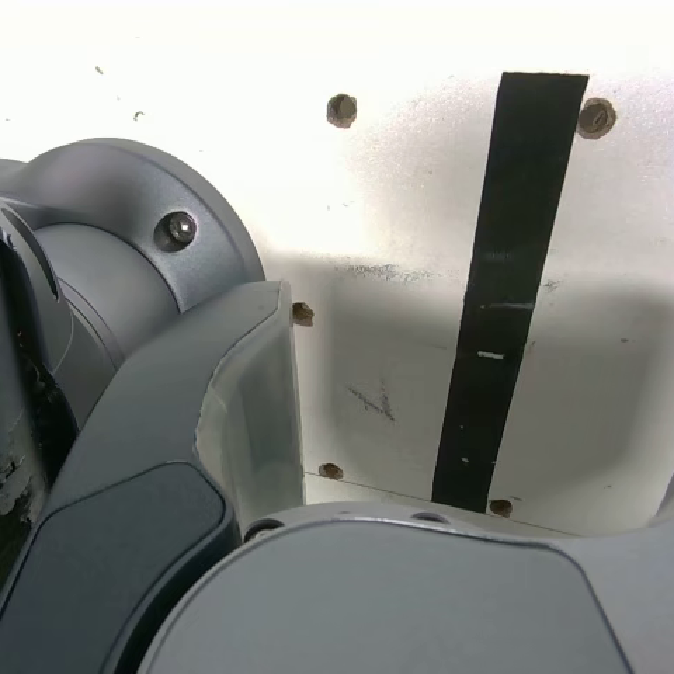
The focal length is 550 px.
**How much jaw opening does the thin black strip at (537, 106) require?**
1.9 cm

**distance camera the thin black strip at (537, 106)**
13.7 cm

